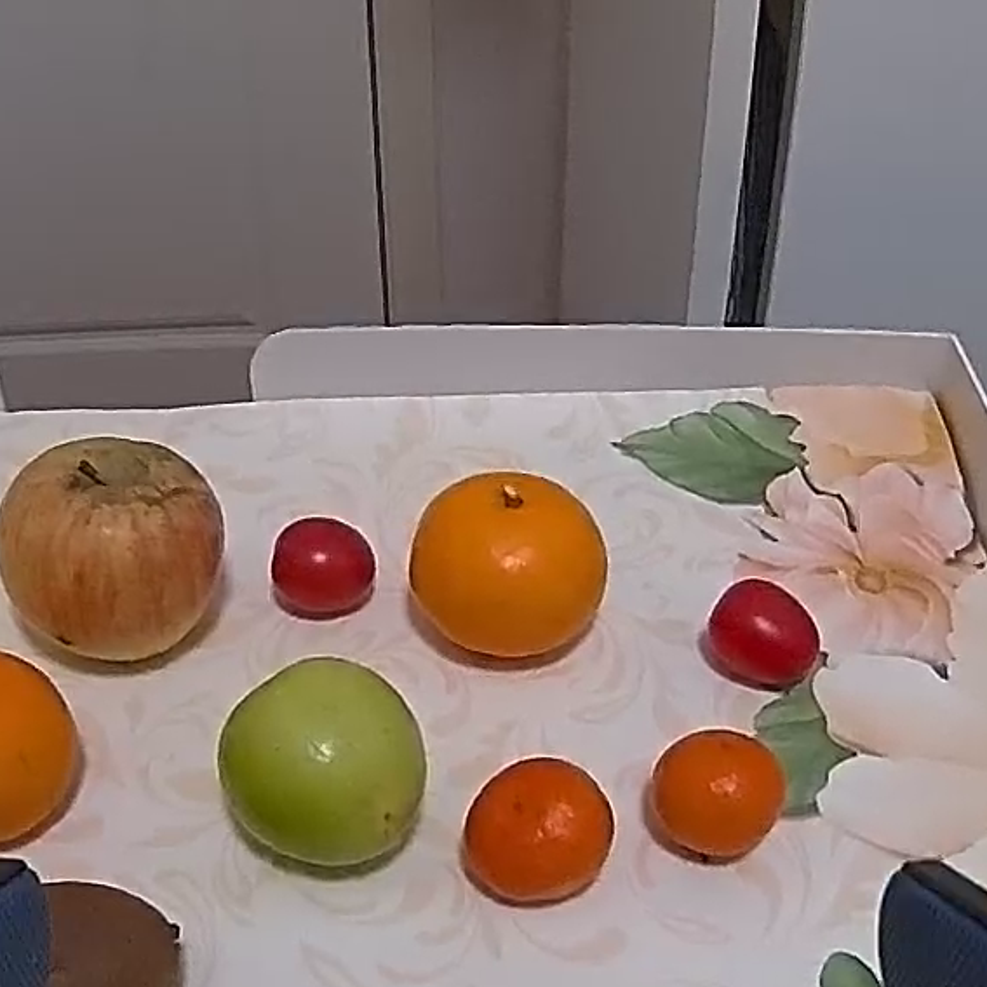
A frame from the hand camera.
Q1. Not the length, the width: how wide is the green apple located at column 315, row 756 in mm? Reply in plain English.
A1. I'd put it at 55 millimetres.

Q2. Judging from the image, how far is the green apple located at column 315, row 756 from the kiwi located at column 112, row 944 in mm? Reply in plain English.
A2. They're about 71 millimetres apart.

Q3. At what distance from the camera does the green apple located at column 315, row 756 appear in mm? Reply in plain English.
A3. About 330 millimetres.

